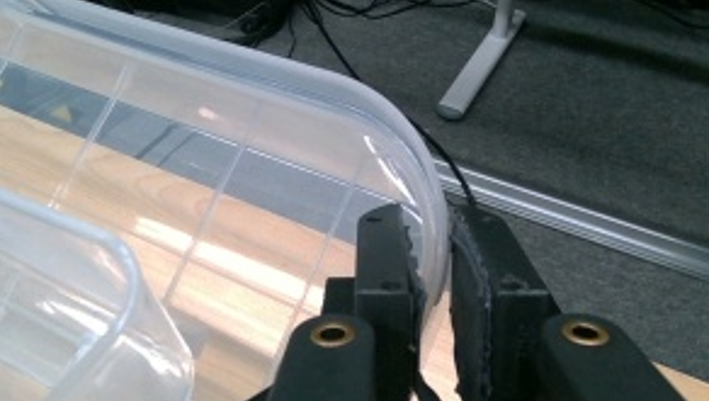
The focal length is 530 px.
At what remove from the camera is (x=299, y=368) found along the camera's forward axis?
65 mm

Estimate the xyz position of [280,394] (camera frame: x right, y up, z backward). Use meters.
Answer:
(-0.008, -0.022, -0.060)

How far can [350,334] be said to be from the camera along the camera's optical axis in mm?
71

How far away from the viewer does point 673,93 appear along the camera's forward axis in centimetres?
133.4

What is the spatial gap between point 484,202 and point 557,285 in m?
0.24

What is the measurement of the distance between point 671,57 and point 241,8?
1208 mm

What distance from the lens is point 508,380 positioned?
76 mm

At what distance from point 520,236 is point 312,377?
1.10m

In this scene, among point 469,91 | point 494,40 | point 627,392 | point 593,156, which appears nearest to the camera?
point 627,392

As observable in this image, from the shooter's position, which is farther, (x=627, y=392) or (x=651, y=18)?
(x=651, y=18)

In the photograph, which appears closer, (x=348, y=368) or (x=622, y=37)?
(x=348, y=368)

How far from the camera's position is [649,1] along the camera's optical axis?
1596mm

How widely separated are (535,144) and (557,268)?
1.123ft

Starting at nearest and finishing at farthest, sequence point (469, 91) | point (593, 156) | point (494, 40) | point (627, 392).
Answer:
point (627, 392), point (593, 156), point (469, 91), point (494, 40)

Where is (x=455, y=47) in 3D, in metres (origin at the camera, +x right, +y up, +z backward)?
(0.290, 0.436, -1.499)

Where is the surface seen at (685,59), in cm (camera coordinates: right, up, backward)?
(92.3, 39.2, -141.6)

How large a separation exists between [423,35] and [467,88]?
0.964ft

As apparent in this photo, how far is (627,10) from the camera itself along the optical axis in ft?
5.14

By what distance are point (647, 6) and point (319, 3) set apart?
101.0 centimetres

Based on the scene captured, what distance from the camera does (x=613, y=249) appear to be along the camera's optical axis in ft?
3.48

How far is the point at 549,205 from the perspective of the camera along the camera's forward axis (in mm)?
1142

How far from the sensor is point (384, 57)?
1.49 m
